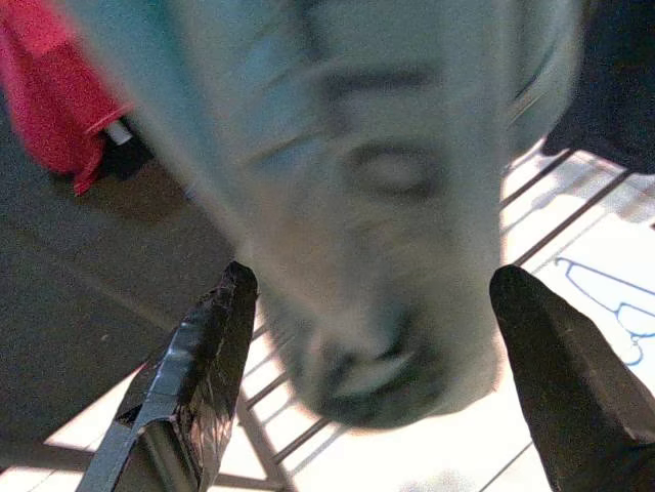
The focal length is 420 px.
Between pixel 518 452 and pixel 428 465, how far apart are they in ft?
0.528

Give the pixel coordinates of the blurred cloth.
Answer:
(379, 205)

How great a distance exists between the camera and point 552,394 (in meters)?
0.075

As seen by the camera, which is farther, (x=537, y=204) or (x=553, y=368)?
(x=537, y=204)

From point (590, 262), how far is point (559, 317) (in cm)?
93.8

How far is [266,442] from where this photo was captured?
0.807 meters

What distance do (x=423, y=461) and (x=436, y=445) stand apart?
0.038m

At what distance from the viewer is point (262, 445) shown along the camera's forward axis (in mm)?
804

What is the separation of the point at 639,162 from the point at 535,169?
0.197 m

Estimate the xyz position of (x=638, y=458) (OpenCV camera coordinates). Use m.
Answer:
(0.046, 0.031, 0.062)

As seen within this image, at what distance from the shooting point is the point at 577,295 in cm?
85.0

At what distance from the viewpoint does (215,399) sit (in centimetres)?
7.5

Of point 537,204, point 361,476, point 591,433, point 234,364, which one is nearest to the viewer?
point 591,433

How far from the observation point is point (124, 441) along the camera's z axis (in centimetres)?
5.8

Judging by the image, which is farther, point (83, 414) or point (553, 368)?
point (83, 414)

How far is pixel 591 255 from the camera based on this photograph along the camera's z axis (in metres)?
0.879

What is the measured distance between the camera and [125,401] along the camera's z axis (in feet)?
0.210

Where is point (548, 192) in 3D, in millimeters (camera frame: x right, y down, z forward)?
(498, -125, 949)
